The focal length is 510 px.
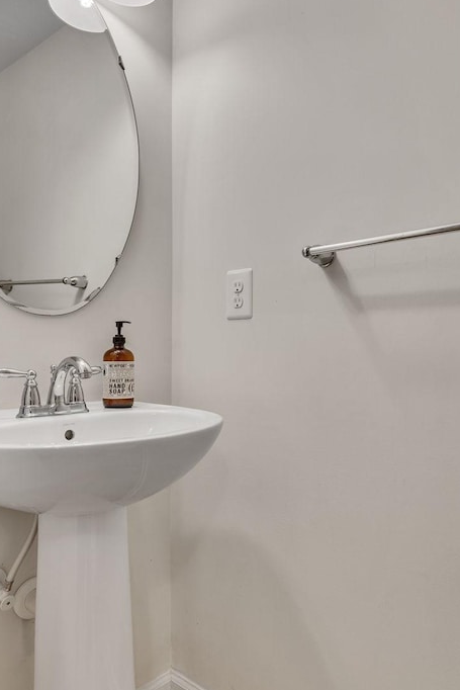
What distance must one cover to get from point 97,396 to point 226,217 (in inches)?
21.8

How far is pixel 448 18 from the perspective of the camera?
3.03 feet

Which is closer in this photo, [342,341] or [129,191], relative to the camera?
[342,341]

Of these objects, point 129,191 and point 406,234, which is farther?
point 129,191

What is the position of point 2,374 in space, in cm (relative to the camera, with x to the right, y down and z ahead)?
(-45, 6, 103)

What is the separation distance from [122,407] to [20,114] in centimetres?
68

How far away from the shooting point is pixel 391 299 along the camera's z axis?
99 cm

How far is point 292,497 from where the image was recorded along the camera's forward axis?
1.15m

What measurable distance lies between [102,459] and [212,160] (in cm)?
90

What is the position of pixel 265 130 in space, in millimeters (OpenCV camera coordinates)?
(86, -516, 1225)

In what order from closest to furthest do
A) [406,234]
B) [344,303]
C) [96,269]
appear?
[406,234] < [344,303] < [96,269]

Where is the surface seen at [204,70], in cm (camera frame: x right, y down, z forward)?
(-7, -74, 139)

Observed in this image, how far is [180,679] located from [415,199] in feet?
4.36

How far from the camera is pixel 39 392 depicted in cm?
113

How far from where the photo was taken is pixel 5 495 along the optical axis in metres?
0.77

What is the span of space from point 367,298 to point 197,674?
107 centimetres

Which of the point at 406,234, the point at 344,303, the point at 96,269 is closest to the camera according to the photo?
the point at 406,234

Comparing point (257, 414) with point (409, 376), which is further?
point (257, 414)

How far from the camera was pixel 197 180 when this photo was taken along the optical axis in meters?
1.40

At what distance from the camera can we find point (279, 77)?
120cm

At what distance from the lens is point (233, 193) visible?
1297mm

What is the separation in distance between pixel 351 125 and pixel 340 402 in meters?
0.58

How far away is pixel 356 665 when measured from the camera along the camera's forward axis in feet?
3.39
